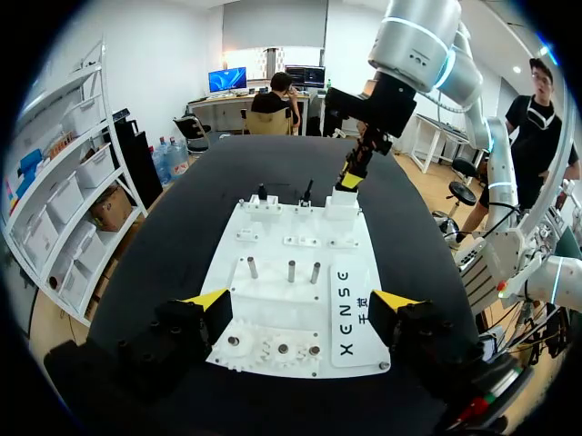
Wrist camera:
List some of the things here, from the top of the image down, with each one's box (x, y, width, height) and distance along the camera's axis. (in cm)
- computer monitor: [286, 65, 39, 23]; 233.7 cm
- computer monitor: [208, 67, 38, 26]; 228.7 cm
- white desk: [187, 94, 123, 41]; 193.7 cm
- beige office chair: [241, 108, 51, 26]; 148.6 cm
- white assembly board: [201, 194, 189, 184]; 25.3 cm
- white plastic gear: [212, 320, 51, 52]; 16.3 cm

